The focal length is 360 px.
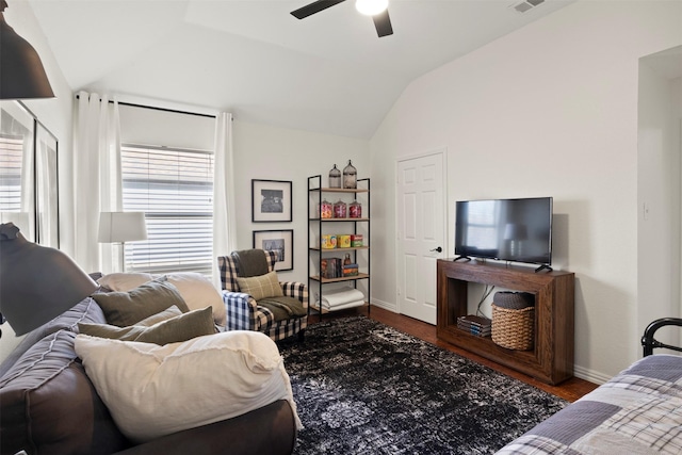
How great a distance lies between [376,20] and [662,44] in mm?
1983

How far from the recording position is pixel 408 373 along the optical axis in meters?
2.95

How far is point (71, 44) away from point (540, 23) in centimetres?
370

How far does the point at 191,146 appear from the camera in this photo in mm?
4113

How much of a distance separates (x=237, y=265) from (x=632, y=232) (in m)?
3.43

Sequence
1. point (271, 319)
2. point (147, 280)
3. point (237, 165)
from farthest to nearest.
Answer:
1. point (237, 165)
2. point (271, 319)
3. point (147, 280)

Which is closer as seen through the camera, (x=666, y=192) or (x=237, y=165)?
(x=666, y=192)

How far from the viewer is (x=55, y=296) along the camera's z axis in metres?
0.76

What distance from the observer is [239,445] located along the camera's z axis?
1.05m

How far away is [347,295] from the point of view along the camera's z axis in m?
4.72

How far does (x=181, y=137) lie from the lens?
160 inches

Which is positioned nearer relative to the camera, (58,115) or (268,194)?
(58,115)

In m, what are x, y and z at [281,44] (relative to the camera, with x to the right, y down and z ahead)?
(-0.59, -1.82, 3.62)

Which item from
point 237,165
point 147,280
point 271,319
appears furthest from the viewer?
point 237,165

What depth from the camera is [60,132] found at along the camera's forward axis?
2.79 metres

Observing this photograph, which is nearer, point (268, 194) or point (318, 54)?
point (318, 54)

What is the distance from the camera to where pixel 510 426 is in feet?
7.23

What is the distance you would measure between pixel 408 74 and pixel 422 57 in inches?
17.1

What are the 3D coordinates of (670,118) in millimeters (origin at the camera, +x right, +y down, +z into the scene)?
(2682, -884, 2957)

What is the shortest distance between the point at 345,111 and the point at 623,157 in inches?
121

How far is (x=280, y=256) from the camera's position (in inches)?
184

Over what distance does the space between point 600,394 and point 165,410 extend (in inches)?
55.4

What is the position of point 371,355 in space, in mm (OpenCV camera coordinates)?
(279, 1173, 3336)
